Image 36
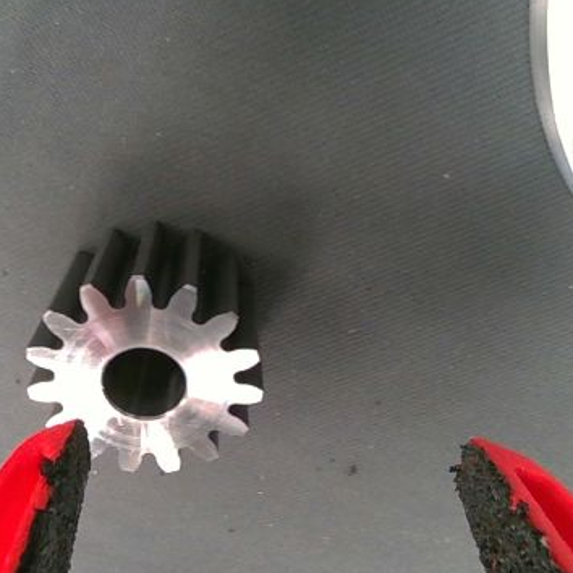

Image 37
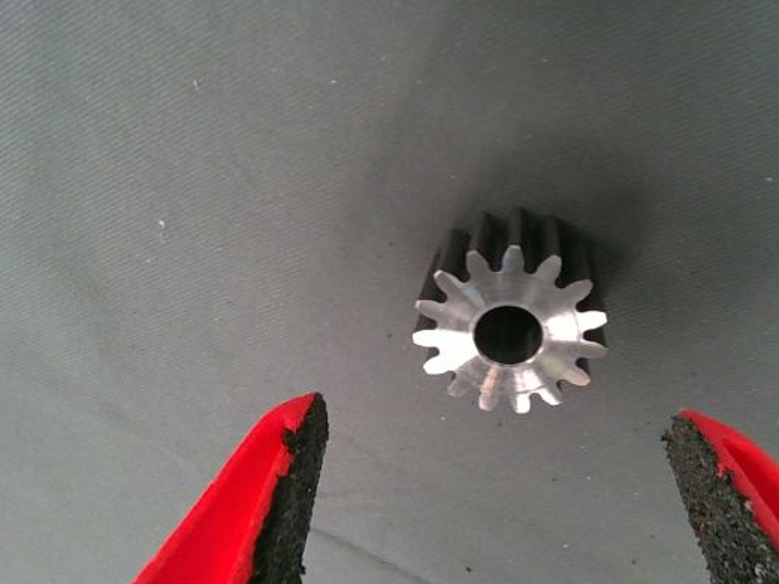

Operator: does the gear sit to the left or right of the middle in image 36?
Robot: Left
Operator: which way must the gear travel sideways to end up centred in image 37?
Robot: Left
